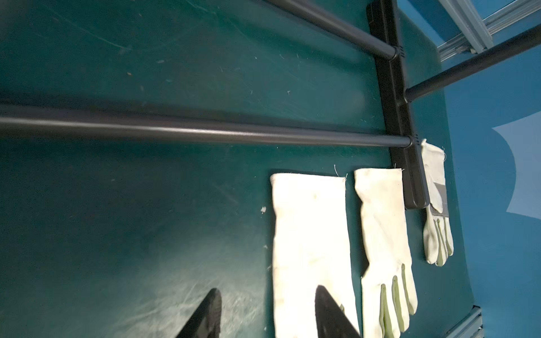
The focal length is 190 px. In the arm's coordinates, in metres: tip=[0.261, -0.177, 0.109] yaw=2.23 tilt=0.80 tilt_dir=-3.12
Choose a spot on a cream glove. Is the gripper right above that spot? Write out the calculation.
Cream glove: pixel (310, 250)
Spot straight below the gripper: (213, 255)
Error right in the picture ~ 0.116 m
Error up in the picture ~ -0.006 m (as if seen from straight overhead; perspective puts the point's pixel above the landing spot)
Picture right, in the arm's axes = (cos(yaw), sin(yaw)) = (cos(2.23), sin(2.23)) = (-0.612, 0.790)
Picture up, in the arm's axes = (-sin(yaw), cos(yaw)) = (-0.790, -0.612)
Move = error right * picture right + error up * picture up = 0.116 * (-0.612, 0.790) + (-0.006) * (-0.790, -0.612) = (-0.066, 0.095) m
Target = tip + move = (0.261, -0.177) + (-0.066, 0.095) = (0.195, -0.082) m
Length of the move = sqrt((-0.066)**2 + 0.095**2) = 0.116 m
Lined up (within 0.02 m)? 0.116 >= 0.02, so no
